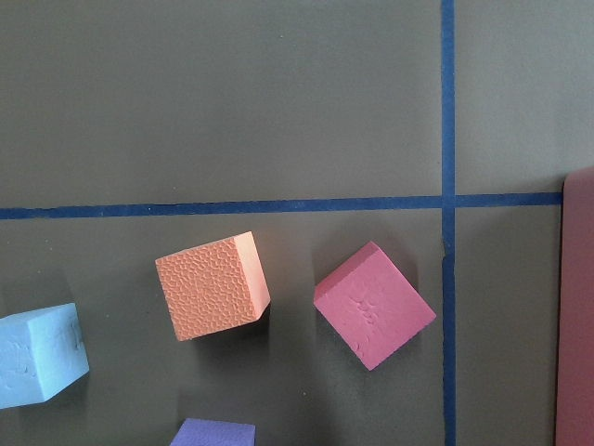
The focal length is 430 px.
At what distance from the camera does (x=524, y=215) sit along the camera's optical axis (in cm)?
34.0

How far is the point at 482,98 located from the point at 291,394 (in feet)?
0.935

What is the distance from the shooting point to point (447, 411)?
0.353 meters

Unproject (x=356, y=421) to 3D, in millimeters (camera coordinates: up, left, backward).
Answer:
(-167, -49, -358)

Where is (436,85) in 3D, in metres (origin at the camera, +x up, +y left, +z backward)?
(0.107, -0.109, -0.339)

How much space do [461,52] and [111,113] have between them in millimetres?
288

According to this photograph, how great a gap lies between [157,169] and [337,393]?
0.240 metres

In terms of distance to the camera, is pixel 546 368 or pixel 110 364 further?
pixel 110 364

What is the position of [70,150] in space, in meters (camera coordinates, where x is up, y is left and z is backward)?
(0.060, 0.193, -0.362)

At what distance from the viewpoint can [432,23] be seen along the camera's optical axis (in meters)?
0.336

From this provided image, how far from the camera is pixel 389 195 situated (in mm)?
346

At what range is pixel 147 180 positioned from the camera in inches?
14.14

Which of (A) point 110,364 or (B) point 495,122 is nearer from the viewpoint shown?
(B) point 495,122

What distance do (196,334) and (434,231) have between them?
19.9cm

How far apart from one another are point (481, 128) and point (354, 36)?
4.88 inches

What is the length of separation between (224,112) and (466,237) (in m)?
0.220

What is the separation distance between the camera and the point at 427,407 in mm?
354

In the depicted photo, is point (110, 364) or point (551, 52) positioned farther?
point (110, 364)

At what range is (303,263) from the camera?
0.354 metres

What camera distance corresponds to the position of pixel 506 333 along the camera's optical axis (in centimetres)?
34.6

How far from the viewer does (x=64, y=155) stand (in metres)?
0.363
